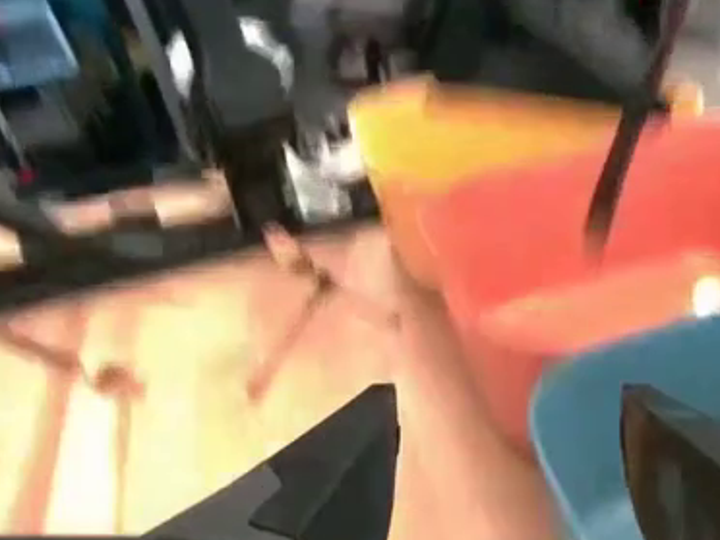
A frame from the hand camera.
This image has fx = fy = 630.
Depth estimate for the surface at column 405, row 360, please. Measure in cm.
About 46.5 cm.
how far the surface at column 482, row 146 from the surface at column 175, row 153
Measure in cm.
225.1 cm or so.
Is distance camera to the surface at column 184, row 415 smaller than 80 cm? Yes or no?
Yes.
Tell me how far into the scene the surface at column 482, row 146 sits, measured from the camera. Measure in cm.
It's roughly 60.2 cm from the lens.
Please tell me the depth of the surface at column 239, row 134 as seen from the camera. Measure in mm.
Depth: 546 mm.
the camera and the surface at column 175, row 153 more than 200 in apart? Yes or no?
No.
